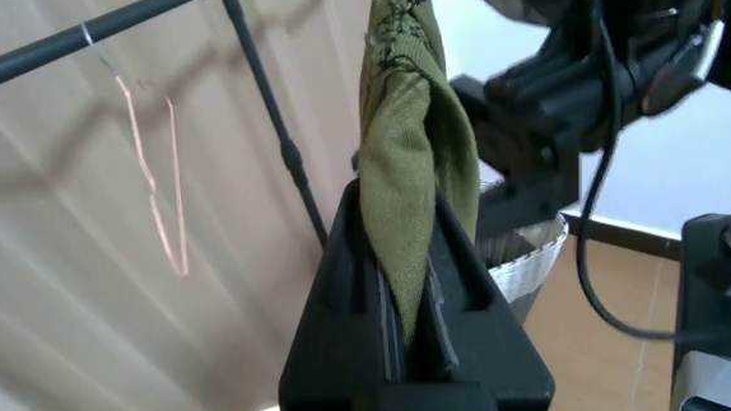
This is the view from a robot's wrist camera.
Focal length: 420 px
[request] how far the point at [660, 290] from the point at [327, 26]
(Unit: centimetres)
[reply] 133.5 cm
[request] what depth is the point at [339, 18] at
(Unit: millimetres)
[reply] 1193 mm
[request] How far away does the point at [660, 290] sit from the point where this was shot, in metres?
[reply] 1.350 m
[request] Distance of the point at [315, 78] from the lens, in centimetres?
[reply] 116.5 cm
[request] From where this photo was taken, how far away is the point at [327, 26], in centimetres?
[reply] 116.2 cm
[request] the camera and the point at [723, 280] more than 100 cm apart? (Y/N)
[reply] N
